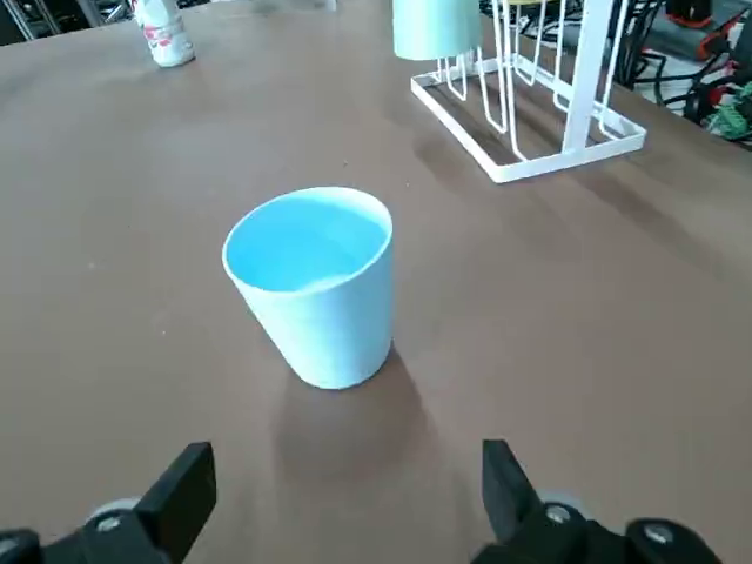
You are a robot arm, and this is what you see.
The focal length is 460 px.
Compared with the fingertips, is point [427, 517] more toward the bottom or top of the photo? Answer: bottom
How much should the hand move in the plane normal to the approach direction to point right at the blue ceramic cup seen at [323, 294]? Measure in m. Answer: left 0.013 metres, then up 0.048 metres
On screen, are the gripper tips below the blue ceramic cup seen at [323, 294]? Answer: yes
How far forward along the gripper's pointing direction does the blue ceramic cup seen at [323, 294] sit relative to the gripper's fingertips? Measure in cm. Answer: 2.8 centimetres
